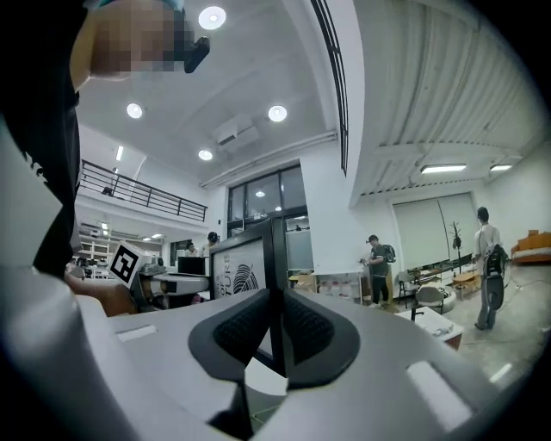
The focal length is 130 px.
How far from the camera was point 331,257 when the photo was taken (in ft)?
10.737

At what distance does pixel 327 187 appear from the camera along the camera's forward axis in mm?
3691

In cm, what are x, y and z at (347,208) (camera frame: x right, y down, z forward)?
(201.8, -44.8, 333.5)

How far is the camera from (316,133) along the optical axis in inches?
159.29

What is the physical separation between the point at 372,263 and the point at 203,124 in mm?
6537

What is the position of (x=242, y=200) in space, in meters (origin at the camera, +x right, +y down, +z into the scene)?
(-1.415, -1.038, 5.518)

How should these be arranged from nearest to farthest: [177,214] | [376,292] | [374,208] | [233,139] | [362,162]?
[362,162] < [376,292] < [374,208] < [233,139] < [177,214]

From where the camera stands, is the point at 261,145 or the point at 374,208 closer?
the point at 374,208

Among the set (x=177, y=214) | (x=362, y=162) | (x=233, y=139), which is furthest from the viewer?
(x=177, y=214)

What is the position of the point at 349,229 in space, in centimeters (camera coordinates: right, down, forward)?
(201.1, 14.6, 320.3)

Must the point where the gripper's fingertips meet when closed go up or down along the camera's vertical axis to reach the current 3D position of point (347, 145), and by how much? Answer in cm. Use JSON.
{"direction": "up", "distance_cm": 175.3}

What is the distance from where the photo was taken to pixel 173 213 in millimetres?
4369

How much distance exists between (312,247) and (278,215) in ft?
5.329

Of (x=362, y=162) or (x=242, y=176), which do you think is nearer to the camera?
(x=362, y=162)

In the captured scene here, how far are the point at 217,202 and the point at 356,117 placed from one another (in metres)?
5.806

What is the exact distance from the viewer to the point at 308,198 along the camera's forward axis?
12.785ft

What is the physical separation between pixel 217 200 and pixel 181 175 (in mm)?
2057

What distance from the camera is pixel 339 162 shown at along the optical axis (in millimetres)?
3646

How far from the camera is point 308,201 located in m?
3.881

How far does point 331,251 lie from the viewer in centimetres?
330.6

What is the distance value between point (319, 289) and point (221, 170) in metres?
6.098

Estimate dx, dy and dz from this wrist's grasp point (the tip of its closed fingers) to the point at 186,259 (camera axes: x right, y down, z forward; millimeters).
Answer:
(-1233, 446, 1482)

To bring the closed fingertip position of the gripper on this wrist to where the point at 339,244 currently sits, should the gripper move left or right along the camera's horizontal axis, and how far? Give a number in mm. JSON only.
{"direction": "right", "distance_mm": 1735}

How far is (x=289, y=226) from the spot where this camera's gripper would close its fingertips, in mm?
4242

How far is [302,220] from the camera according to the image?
4159 mm

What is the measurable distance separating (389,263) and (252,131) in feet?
18.290
